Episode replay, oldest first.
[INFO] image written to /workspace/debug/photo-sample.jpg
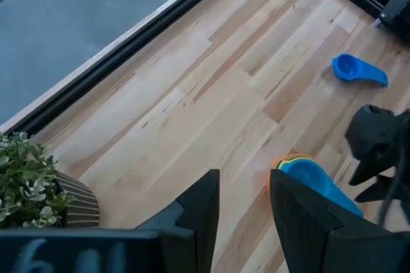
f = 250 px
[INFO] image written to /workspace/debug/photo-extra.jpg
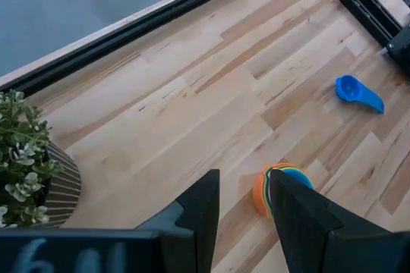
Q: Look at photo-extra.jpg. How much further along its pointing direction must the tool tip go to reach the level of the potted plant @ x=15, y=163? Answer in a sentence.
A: The remaining forward travel before the fingers are even with the potted plant @ x=15, y=163 is 6.4 cm.
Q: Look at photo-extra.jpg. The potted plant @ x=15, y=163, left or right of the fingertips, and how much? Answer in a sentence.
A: The lateral offset of the potted plant @ x=15, y=163 from the gripper fingertips is 16.4 cm to the left.
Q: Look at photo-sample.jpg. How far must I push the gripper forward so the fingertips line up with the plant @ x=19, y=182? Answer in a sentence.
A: Looking down the gripper's axis, the fingertips are behind the plant @ x=19, y=182 by 6.4 cm.
